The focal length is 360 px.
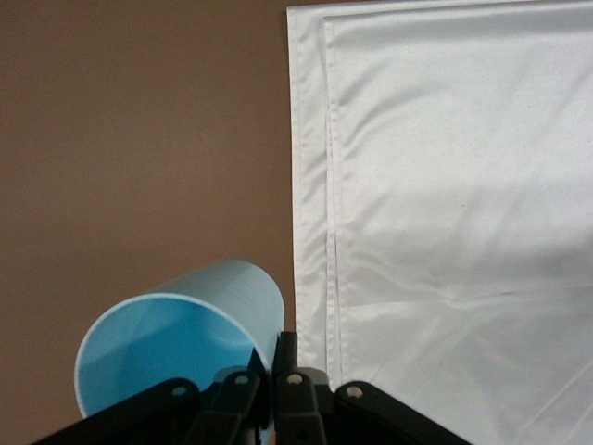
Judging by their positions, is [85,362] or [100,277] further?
[100,277]

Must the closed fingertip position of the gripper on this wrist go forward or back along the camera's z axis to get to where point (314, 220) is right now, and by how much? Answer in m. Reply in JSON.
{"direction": "forward", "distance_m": 0.296}

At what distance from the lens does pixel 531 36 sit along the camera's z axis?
16.65 inches

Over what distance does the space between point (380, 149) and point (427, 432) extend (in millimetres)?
389

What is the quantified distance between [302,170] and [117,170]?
0.237m

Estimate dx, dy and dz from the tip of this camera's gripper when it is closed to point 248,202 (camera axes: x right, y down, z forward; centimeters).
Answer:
(-5.4, -9.3, 29.6)

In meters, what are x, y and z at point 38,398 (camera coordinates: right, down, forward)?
(-0.367, 0.241, 0.501)

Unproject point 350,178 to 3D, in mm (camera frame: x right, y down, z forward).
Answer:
(64, -60, 451)

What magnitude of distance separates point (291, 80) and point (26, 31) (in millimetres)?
328

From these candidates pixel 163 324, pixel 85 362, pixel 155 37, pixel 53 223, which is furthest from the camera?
pixel 53 223

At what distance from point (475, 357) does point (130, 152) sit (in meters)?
0.528

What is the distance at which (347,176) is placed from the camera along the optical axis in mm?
450

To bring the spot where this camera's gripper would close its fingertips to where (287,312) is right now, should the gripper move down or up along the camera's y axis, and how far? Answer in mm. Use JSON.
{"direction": "down", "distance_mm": 52}

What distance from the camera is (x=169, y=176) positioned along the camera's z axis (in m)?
0.458

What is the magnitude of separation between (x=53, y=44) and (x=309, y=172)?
0.351 m

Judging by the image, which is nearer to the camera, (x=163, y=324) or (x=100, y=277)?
(x=163, y=324)

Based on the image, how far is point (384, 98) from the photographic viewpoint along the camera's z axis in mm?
437

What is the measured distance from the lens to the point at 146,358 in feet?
0.570

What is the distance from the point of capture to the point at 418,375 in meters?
0.485

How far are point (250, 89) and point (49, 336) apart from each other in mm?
430

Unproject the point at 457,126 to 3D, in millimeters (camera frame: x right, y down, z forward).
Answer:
(194, -123, 440)

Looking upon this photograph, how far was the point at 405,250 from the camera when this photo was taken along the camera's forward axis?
462mm

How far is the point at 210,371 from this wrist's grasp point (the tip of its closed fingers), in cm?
6.0

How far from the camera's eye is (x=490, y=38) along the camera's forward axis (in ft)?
1.391

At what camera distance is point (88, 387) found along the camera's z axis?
137 millimetres

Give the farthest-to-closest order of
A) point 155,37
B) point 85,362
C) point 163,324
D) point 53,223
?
point 53,223
point 155,37
point 163,324
point 85,362

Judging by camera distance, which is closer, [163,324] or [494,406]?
[163,324]
